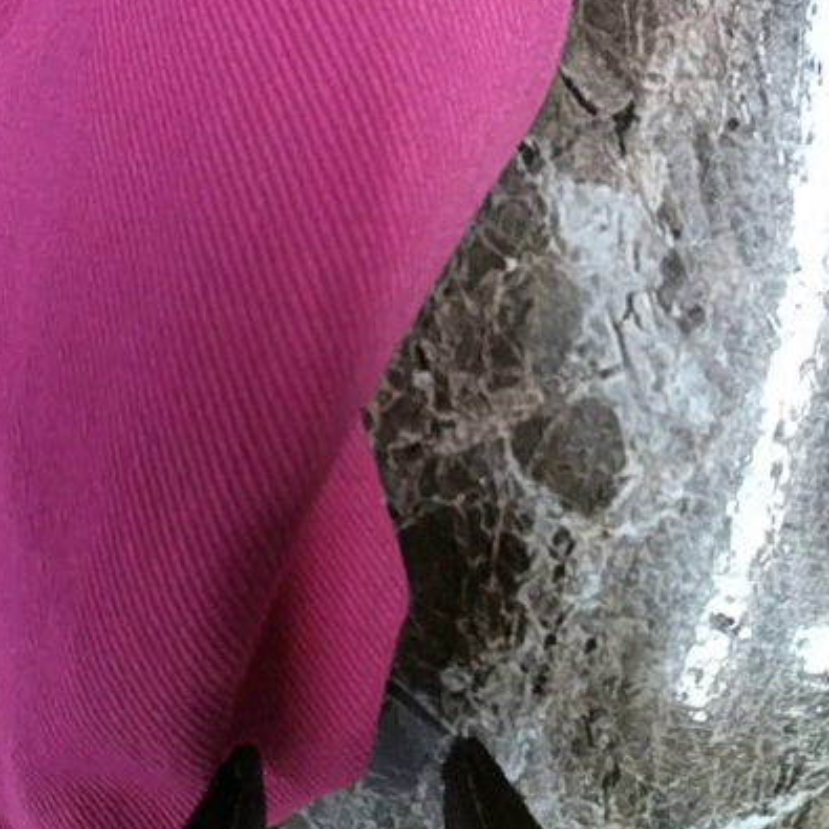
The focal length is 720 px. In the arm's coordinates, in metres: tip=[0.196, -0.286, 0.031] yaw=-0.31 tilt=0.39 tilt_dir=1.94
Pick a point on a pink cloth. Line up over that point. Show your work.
Pink cloth: at (38, 534)
Where the gripper would land: (369, 744)
Offset right in the picture ≈ -0.043 m
Offset up in the picture ≈ 0.036 m
Picture right, in the arm's axes = (cos(yaw), sin(yaw)) = (cos(-0.31), sin(-0.31)) = (0.952, -0.305)
Picture up, in the arm's axes = (-sin(yaw), cos(yaw)) = (0.305, 0.952)
Move = offset right × picture right + offset up × picture up = -0.043 × (0.952, -0.305) + 0.036 × (0.305, 0.952) = (-0.030, 0.047) m
Goal = tip + move = (0.196, -0.286) + (-0.030, 0.047) = (0.166, -0.239) m
Length of the move = √((-0.030)² + 0.047²) = 0.056 m
Lined up already (within 0.02 m)? 0.056 ≥ 0.02, so no
